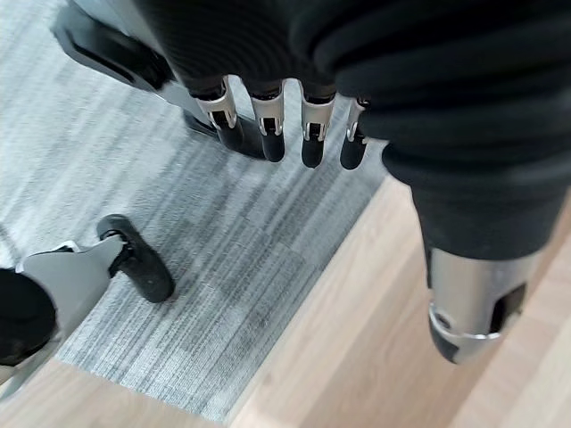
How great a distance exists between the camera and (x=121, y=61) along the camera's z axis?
22.4cm

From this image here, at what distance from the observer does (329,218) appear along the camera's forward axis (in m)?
0.52

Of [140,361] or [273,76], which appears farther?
[140,361]

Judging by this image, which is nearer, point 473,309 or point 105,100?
point 473,309

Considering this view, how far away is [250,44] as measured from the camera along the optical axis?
0.210 ft

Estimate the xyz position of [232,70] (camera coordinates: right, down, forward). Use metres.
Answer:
(-0.016, -0.042, 0.074)

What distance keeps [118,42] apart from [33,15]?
0.50 metres

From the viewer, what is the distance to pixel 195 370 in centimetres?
52.4

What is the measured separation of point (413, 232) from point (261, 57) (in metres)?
0.45

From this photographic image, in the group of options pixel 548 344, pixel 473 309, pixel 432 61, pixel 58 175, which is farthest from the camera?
pixel 58 175

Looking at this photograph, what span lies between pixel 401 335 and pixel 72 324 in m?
0.45

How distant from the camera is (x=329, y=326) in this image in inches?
17.96

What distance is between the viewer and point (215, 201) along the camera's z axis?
1.706ft

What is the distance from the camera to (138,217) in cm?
51.6

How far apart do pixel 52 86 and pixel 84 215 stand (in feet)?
0.78

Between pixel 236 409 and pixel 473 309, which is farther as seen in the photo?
pixel 236 409

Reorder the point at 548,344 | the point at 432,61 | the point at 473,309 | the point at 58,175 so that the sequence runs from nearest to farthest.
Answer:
the point at 432,61 < the point at 473,309 < the point at 548,344 < the point at 58,175

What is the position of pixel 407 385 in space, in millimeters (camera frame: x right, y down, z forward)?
(190, 257, 460)

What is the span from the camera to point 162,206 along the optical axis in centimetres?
51.7

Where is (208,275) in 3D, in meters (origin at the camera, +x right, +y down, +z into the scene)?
(-0.156, 0.087, 0.523)

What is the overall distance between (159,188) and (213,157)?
11.5 cm

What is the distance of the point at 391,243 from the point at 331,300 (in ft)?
0.44

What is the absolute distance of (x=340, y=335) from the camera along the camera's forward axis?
0.46 meters
